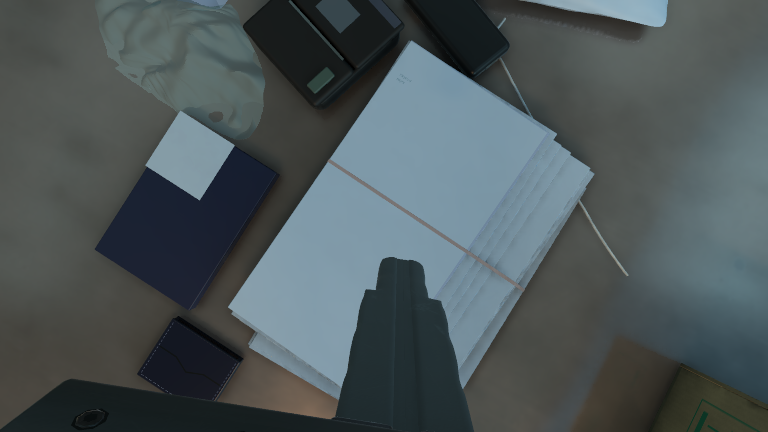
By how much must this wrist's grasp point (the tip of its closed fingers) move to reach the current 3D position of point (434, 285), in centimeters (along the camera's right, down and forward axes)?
(3.6, 2.7, 14.4)

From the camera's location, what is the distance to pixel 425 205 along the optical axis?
35.1 cm

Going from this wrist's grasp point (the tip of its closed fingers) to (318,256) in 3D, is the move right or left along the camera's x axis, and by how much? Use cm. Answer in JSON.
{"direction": "left", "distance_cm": 6.5}

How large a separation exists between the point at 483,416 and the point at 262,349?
216 mm

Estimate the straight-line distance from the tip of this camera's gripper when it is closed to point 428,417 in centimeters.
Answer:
11.5

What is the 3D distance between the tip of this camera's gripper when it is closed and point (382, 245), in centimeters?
14.6

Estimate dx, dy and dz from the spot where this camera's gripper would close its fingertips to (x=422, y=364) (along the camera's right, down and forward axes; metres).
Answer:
(0.003, 0.008, -0.093)

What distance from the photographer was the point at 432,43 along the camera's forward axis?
38.2 cm

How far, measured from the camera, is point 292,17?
35.2cm

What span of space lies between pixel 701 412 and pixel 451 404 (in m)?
0.360

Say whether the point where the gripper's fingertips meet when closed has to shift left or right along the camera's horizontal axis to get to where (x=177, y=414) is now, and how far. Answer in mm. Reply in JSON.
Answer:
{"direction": "left", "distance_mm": 43}

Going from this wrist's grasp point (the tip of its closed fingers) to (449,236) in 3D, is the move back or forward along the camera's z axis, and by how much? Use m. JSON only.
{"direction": "forward", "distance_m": 0.145}

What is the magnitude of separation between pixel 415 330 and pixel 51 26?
472 mm

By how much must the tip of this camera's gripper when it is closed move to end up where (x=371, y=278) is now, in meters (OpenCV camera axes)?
(-0.019, 0.021, 0.146)

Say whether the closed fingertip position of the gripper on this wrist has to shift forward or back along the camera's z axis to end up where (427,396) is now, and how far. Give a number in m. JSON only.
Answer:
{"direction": "back", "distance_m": 0.107}

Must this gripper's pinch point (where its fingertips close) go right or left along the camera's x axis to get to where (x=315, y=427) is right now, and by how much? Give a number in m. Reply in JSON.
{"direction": "left", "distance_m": 0.020}

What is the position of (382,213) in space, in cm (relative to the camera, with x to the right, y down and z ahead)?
(-0.1, -0.2, 35.2)

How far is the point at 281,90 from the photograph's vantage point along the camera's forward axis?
15.10 inches

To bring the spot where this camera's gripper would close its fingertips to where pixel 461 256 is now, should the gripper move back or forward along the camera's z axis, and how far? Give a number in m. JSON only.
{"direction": "forward", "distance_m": 0.144}

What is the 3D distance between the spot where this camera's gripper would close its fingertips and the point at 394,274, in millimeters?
28
